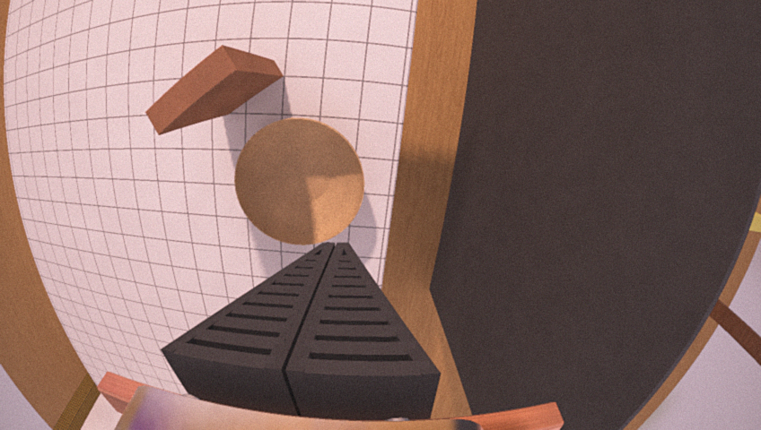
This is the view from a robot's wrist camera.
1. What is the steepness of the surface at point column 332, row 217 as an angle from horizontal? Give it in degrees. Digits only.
43
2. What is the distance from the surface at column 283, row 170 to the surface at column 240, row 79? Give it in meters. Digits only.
0.16
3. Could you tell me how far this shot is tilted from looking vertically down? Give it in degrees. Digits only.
23
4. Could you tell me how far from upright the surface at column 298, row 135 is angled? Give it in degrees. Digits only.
59
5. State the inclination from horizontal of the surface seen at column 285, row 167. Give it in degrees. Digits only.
0
